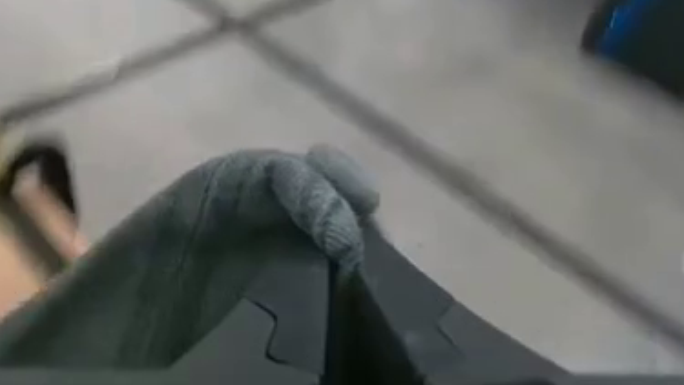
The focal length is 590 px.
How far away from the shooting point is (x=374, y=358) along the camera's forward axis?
0.079 meters

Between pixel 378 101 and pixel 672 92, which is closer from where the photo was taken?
pixel 378 101

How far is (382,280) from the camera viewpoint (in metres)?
0.082

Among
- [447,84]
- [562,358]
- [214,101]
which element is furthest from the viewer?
[447,84]

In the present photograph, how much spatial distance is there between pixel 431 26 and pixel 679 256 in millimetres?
1257

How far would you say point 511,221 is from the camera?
6.112 feet

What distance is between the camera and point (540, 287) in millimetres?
1710

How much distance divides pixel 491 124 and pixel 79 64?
1.437 m

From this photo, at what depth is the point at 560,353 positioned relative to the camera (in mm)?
1581

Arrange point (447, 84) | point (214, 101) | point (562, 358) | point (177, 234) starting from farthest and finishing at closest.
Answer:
point (447, 84) → point (214, 101) → point (562, 358) → point (177, 234)

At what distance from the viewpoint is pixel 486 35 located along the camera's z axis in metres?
2.581

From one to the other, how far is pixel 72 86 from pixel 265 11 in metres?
0.866

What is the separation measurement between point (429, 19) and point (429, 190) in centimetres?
103.3

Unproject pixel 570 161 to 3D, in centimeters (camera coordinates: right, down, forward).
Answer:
(76.9, -11.0, 212.0)

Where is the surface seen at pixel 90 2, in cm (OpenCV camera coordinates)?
(-94.3, -71.1, 209.4)

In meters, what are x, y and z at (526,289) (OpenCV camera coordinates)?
(0.492, 0.259, 1.693)

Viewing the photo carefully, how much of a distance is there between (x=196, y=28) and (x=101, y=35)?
1.144ft

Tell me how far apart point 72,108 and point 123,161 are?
0.277m

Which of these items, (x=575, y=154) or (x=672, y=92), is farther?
(x=672, y=92)

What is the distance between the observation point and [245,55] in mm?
2112

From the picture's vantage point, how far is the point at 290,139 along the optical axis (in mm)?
1873

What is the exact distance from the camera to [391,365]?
72 mm

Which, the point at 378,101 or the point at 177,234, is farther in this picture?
the point at 378,101
